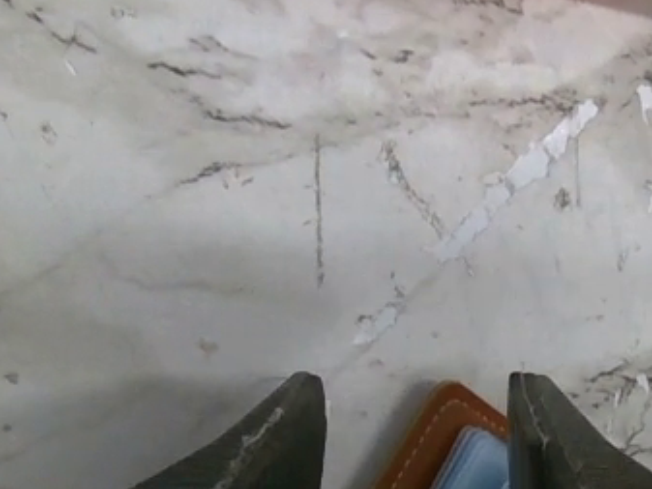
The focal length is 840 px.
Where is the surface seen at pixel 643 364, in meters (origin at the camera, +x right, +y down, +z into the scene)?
(0.087, 0.033, 0.218)

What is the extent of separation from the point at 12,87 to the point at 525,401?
0.352 ft

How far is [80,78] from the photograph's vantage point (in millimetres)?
166

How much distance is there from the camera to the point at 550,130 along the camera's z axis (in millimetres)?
203

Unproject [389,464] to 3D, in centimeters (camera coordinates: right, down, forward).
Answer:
(1.5, 5.0, 18.7)

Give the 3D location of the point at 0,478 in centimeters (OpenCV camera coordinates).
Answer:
(-6.0, 4.4, 16.5)

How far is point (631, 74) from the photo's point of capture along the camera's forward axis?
8.32 inches

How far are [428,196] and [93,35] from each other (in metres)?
0.08

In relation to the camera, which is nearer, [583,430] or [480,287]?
[583,430]

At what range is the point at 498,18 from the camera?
7.73 inches

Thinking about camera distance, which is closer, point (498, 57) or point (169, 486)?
point (169, 486)

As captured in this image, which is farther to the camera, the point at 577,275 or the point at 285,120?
the point at 577,275

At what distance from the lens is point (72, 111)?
0.17 metres

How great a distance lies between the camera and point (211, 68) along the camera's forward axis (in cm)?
17.4

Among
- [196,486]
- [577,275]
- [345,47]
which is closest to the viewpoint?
[196,486]

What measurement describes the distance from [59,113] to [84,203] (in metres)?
0.02

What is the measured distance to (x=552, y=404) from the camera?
12.0 centimetres

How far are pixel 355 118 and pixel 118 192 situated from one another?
0.05 m

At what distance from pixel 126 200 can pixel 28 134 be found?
0.02 meters

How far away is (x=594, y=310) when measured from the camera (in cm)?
21.1

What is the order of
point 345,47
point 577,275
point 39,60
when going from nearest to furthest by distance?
point 39,60, point 345,47, point 577,275

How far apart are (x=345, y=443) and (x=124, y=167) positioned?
0.07 m

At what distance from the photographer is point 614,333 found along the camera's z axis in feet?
0.70
